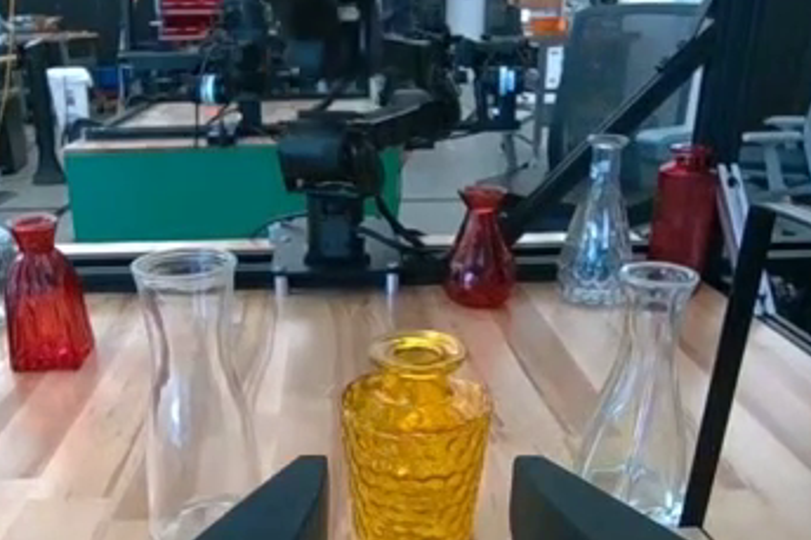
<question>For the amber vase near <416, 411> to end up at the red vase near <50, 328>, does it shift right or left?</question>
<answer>Left</answer>
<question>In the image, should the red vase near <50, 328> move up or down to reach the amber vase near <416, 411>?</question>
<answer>Down</answer>
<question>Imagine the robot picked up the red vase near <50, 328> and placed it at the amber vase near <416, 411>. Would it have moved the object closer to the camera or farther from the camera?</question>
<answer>Closer</answer>
